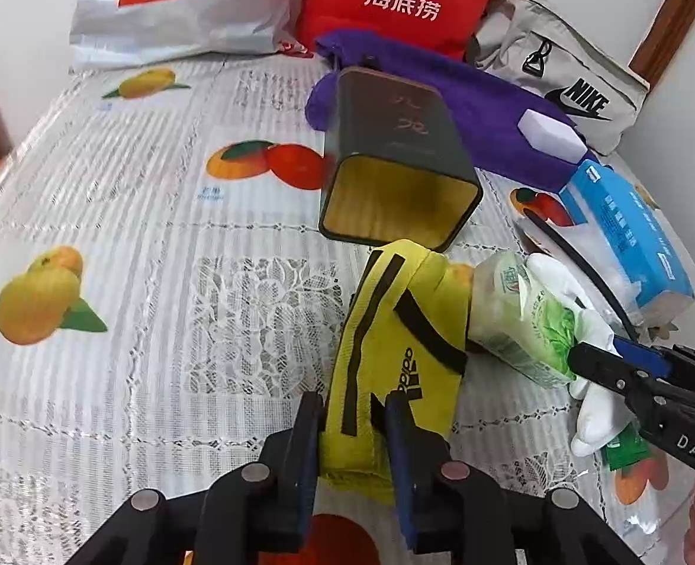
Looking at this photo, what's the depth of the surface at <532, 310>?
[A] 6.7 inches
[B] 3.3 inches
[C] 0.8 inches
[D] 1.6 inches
A
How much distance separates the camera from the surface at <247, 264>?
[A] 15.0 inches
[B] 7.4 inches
B
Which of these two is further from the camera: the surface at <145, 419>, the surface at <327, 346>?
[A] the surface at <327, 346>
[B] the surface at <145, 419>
A
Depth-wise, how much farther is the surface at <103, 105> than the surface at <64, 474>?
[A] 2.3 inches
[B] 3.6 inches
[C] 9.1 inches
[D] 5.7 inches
D
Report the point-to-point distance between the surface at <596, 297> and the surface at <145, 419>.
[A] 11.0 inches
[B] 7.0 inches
A
